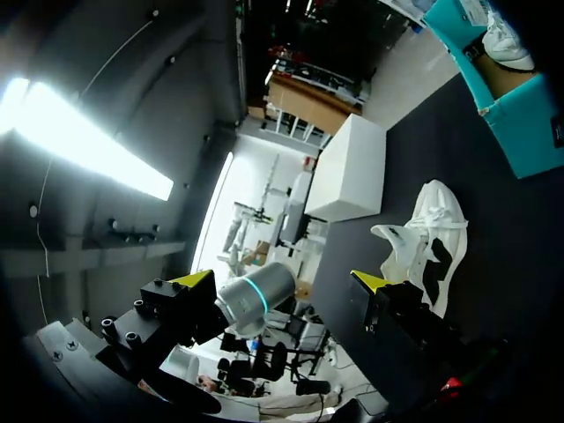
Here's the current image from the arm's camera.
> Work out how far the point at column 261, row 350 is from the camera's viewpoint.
150 cm.
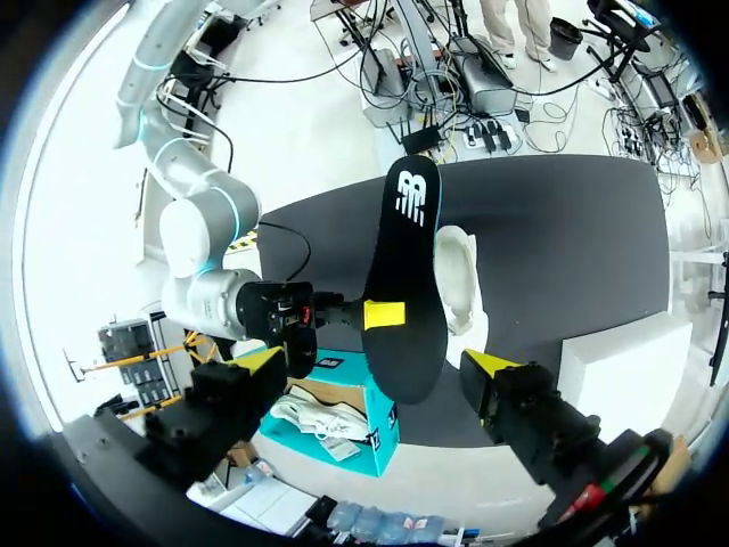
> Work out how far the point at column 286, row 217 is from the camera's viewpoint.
65 cm.
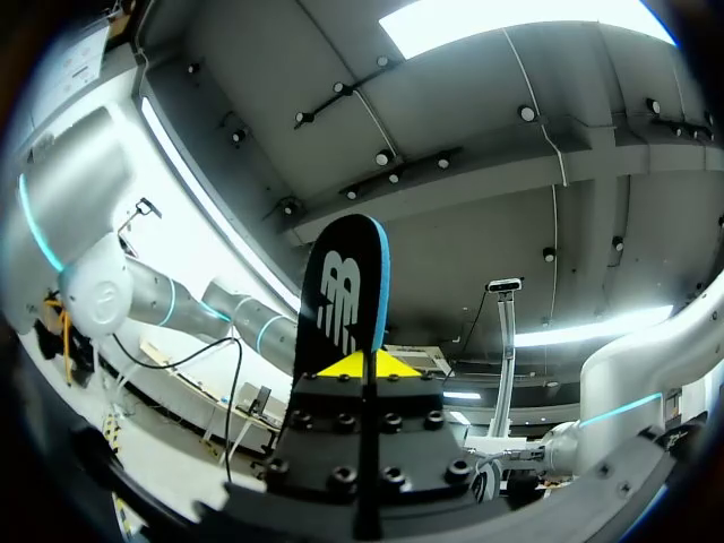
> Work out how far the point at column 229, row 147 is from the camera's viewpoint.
245 cm.
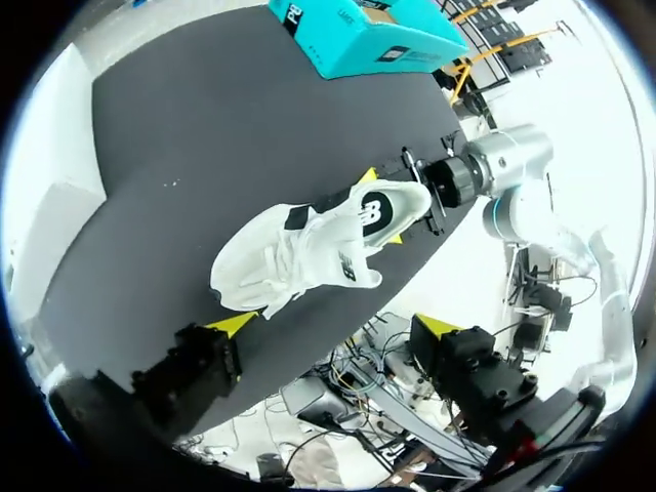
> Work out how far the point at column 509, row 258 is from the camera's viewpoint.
225 cm.
